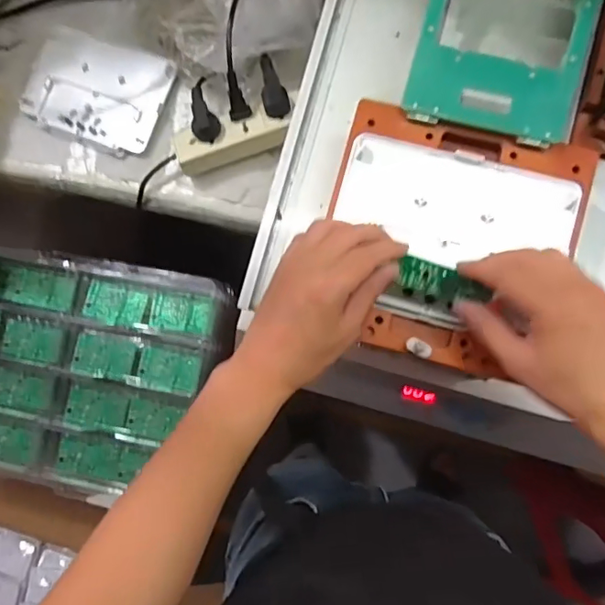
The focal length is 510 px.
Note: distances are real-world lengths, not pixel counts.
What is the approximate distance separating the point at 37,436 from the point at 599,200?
82.2 cm

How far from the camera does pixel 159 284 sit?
0.805m

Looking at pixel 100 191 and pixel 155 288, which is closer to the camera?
pixel 100 191

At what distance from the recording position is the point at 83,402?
798 mm

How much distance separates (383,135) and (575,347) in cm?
22.8

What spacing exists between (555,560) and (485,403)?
1.057 meters

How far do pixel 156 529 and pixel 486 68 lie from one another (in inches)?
16.66

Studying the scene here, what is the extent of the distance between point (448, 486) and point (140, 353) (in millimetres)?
889

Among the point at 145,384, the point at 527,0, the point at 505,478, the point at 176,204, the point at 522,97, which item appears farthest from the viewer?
the point at 505,478

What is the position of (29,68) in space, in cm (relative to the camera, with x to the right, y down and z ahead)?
(-36.4, -31.1, 68.0)

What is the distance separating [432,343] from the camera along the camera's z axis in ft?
1.408

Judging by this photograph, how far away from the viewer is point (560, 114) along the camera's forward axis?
0.422m

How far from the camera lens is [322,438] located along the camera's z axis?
121.4 cm

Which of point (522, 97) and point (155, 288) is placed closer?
point (522, 97)

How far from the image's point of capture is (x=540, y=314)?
340 millimetres

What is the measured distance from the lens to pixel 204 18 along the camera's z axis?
61.3 cm

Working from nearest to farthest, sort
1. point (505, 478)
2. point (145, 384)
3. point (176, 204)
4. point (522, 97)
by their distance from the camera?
1. point (522, 97)
2. point (176, 204)
3. point (145, 384)
4. point (505, 478)

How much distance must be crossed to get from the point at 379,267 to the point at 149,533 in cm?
23.9

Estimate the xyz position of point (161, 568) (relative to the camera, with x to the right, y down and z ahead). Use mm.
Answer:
(-90, 169, 314)

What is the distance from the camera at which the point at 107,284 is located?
811 mm

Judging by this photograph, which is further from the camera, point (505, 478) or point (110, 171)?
point (505, 478)

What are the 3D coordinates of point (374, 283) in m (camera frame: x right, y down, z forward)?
(0.054, -0.014, 0.390)

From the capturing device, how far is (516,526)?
4.391 ft
